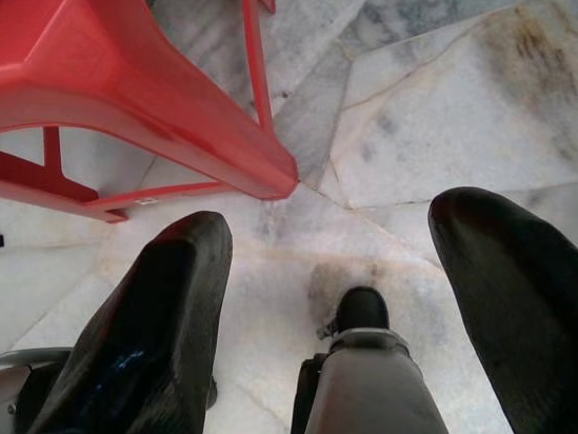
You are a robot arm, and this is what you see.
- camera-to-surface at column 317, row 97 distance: 64.1 cm
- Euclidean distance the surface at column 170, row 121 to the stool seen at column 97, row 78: 7.4 cm
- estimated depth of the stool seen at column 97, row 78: 23.3 cm
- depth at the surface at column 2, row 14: 21.6 cm
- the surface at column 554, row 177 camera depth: 59.3 cm
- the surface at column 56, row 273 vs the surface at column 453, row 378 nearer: the surface at column 453, row 378
